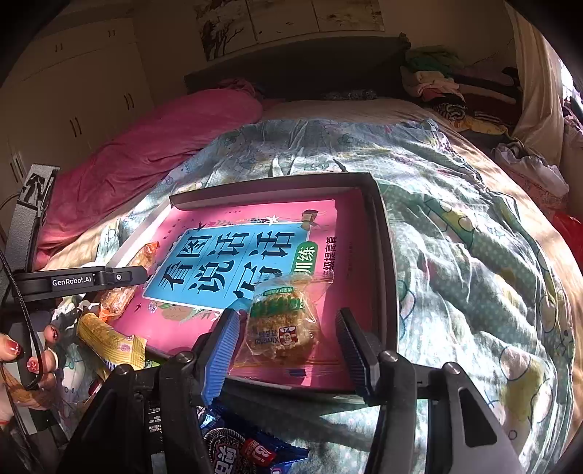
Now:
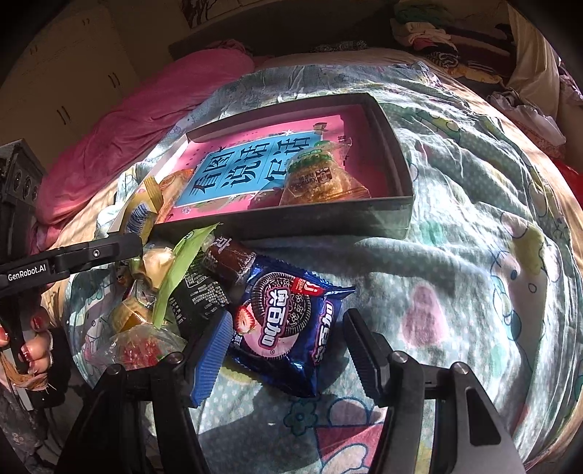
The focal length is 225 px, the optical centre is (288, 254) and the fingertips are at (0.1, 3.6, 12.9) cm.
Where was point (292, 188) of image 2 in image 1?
[250, 343]
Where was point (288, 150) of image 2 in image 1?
[267, 251]
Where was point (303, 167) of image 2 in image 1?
[267, 314]
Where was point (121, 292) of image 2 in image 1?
[89, 376]
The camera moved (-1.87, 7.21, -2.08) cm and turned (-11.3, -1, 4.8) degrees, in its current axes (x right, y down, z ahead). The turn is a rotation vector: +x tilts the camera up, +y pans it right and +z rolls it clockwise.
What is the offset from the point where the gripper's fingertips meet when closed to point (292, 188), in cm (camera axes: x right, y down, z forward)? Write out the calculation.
In image 1: (250, 343)
Lens distortion: small
Corrected for the turn = (250, 343) rotated by (11.3, 1, -4.8) degrees = (261, 297)
Disparity in y = 297 - 188 = 109 px
Pixels from centre = 297 - 254 = 43 px
Depth = (focal length · move down - pixels from centre · move ahead) / disparity = (225 · 7.21 - 43 · (-2.08)) / 109 = (1622.25 - (-89.44)) / 109 = 1711.69 / 109 = 15.7 cm
Right of the camera ≈ 0.3 cm
Down from the camera ≈ -4.8 cm
Offset = (right, down, depth) - fingertips = (0.3, -4.8, 15.7) - (0.1, 3.6, 12.9) = (0.2, -8.4, 2.8) cm
Would the fingertips close on that exact spot? no
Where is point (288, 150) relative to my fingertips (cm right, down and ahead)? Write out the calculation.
In image 1: (267, 251)
Lens distortion: too large to triangulate
Estimated depth ≈ 22.9 cm
Right of the camera ≈ 0.0 cm
Down from the camera ≈ -11.6 cm
Offset = (right, down, depth) - fingertips = (0.0, -11.6, 22.9) - (0.1, 3.6, 12.9) = (-0.1, -15.2, 10.0) cm
Would the fingertips close on that exact spot? no
